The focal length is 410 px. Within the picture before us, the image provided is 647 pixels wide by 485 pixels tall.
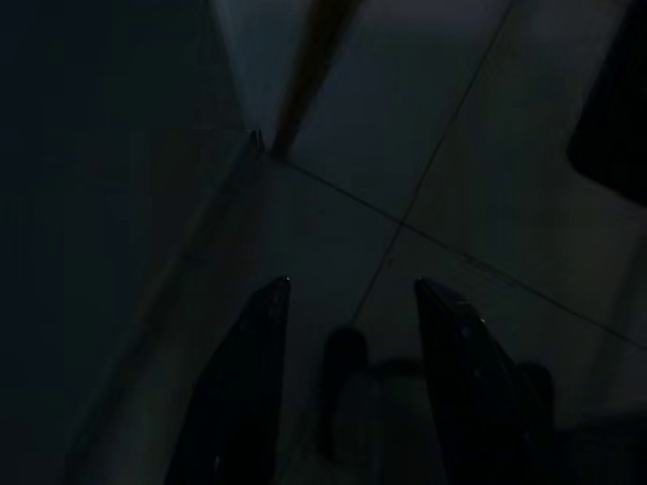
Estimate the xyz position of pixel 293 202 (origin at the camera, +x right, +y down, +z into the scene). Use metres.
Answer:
(-0.047, -0.071, 0.673)

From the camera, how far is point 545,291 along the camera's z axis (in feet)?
2.216

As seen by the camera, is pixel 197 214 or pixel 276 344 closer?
pixel 276 344

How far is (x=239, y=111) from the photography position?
1.796ft

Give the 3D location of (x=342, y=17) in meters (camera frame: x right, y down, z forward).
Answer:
(0.021, -0.233, 0.410)

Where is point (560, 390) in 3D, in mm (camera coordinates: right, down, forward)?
(387, 236, 649)

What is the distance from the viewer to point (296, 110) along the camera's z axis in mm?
593

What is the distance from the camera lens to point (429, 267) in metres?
0.670

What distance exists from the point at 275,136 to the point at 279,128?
19mm

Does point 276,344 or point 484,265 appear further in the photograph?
point 484,265

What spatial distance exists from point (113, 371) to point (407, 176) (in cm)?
56.1

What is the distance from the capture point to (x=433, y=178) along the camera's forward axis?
694 millimetres

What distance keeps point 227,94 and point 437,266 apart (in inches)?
16.39

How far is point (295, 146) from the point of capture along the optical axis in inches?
26.98

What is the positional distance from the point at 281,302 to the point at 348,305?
0.568m

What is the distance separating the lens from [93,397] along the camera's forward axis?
595 mm

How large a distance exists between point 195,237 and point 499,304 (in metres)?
0.505

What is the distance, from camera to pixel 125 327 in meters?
0.587

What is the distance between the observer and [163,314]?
0.635 m

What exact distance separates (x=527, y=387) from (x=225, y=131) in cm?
53.3
